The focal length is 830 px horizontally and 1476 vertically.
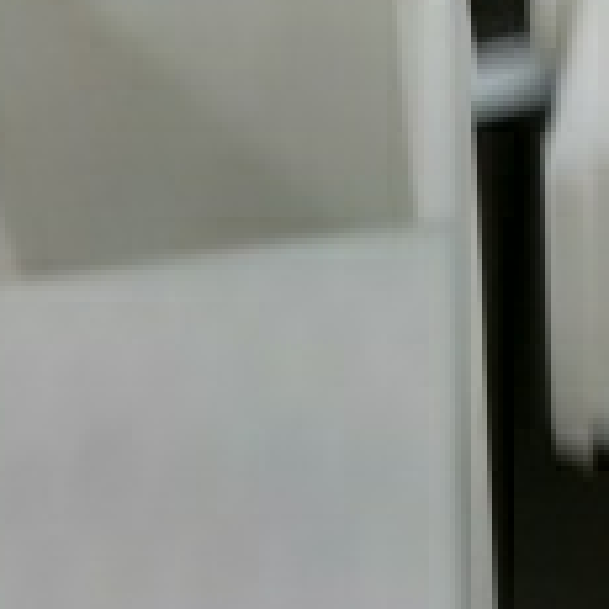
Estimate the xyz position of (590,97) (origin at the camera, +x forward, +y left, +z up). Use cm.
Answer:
(14.9, -5.2, 2.1)

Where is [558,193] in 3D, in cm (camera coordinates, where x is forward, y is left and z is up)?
(14.5, -4.5, 1.1)

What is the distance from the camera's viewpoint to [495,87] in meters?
0.22

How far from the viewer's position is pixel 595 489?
0.17 meters

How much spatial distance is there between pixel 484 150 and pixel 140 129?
0.292ft

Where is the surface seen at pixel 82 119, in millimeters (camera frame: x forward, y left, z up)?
(176, 46, 22)

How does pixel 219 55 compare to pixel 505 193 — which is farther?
pixel 505 193

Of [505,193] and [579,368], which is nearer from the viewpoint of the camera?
[579,368]

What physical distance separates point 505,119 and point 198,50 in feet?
0.29

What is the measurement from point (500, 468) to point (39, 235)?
10.3 centimetres

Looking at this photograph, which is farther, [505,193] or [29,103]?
[505,193]

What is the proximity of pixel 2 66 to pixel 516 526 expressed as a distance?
4.57 inches

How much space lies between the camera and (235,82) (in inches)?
6.68

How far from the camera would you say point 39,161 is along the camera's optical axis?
0.18 metres

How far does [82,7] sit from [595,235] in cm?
10.1

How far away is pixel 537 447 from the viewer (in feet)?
0.57

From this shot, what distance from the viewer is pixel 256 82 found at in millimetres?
169

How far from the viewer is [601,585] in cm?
15.8

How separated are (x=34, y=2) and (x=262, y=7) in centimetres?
4.5

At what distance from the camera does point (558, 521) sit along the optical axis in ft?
0.54

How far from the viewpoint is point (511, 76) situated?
22.2cm
